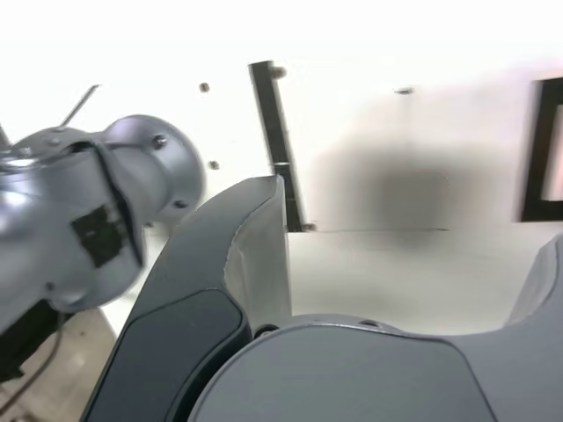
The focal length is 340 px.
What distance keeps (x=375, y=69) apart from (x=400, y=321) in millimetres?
240

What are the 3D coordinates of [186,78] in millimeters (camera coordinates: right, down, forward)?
(-74, -107, 274)

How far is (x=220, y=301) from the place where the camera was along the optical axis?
0.235 feet

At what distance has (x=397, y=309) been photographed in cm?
33.7

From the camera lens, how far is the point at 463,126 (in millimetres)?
242

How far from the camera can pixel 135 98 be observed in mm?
294

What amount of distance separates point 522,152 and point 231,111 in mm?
217

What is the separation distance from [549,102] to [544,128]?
18 mm

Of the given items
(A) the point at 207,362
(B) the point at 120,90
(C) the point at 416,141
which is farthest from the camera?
(B) the point at 120,90

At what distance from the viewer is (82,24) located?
0.272 m

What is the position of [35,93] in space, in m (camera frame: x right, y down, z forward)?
(-0.226, -0.110, 0.315)

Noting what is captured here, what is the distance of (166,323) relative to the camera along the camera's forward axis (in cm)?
6.9

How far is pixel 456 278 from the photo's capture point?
0.304 m

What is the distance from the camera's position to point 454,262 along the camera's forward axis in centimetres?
29.7

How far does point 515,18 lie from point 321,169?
6.16 inches

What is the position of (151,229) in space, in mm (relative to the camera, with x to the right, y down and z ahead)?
(-135, 20, 365)

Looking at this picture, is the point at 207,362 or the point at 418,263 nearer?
the point at 207,362

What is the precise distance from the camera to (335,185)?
289 mm

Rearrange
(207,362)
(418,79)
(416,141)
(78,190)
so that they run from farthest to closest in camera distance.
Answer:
(416,141), (418,79), (78,190), (207,362)

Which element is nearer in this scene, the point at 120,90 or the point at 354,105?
the point at 354,105

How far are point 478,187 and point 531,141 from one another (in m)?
0.045

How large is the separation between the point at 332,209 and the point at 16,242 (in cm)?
22.2
